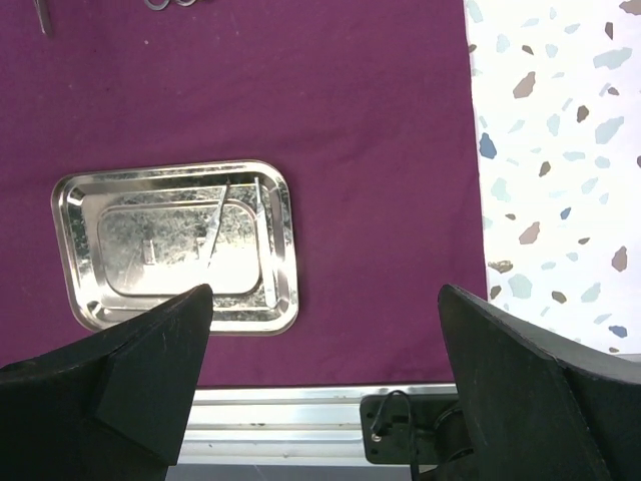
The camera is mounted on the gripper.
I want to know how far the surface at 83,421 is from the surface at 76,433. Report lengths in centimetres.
It comes to 0.2 centimetres.
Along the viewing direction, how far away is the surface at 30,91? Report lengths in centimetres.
37.7 centimetres.
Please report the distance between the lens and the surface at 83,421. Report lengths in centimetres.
Roughly 7.2 centimetres from the viewpoint.
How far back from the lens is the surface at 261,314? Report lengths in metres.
Its depth is about 0.381 metres.
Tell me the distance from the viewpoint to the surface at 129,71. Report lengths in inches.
Depth: 14.1 inches.
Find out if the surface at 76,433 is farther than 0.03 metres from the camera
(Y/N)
Y
